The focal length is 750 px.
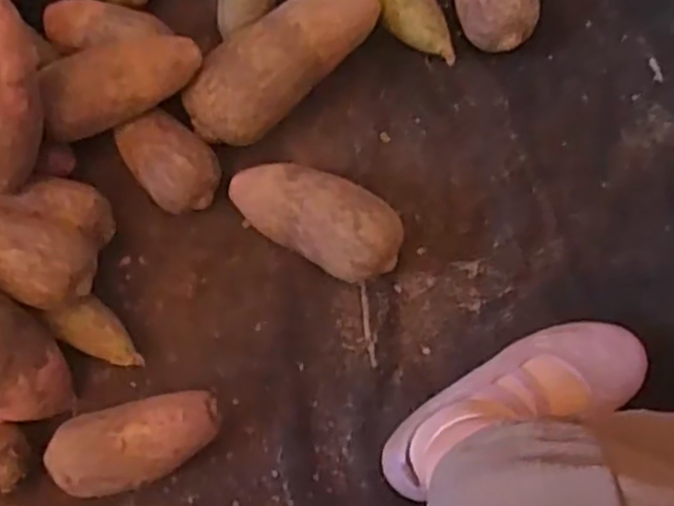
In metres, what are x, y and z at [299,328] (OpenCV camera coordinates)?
(-0.033, 0.067, 0.666)

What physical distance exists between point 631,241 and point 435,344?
0.207 meters

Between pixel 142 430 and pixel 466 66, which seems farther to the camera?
pixel 466 66

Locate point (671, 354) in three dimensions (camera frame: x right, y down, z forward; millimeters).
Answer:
(294, 89, 656)

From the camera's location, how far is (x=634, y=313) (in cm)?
67.4

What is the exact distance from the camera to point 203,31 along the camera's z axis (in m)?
0.704

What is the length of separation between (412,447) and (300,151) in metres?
0.288

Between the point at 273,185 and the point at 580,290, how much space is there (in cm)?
29.5

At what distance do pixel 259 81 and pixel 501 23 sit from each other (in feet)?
0.724

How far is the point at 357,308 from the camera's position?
66.9cm

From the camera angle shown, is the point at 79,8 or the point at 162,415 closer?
the point at 162,415

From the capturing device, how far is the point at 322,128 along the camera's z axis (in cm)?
70.3

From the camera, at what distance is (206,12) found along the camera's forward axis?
2.335ft

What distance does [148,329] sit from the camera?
0.668m

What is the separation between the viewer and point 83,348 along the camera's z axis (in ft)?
2.047

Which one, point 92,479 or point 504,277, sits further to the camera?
point 504,277

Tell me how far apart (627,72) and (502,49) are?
0.127 m

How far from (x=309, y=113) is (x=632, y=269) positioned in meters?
0.331

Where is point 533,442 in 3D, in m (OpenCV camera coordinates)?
(0.094, 0.091, 0.354)

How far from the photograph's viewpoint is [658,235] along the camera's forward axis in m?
0.689

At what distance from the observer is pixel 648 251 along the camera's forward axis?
68.9cm
